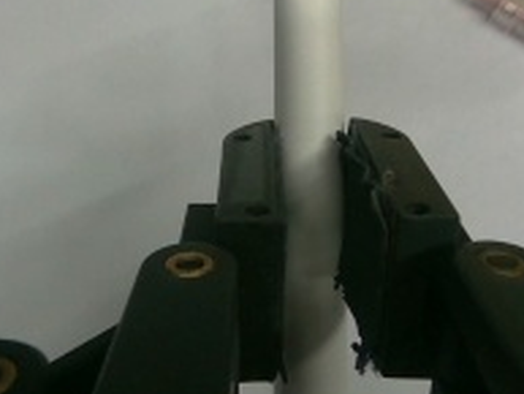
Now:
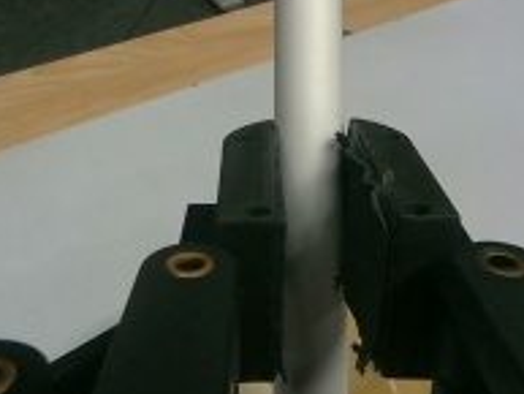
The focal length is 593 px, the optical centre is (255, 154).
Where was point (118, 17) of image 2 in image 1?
out of view
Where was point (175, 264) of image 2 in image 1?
on the gripper
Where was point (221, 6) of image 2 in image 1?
out of view
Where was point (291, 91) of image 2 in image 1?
moved
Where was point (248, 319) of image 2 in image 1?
on the gripper
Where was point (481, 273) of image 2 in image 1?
on the gripper
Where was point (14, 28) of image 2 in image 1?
out of view
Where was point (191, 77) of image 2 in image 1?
out of view
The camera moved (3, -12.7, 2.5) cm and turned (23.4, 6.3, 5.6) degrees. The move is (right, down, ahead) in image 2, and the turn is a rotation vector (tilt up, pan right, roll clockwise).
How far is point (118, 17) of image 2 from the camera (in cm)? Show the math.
Match in image 1: out of view, so can't triangulate
Depth by eye: about 157.9 cm
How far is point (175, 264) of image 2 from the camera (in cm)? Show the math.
Match in image 1: it moves with the camera, so can't triangulate
Depth by eye: about 7.3 cm
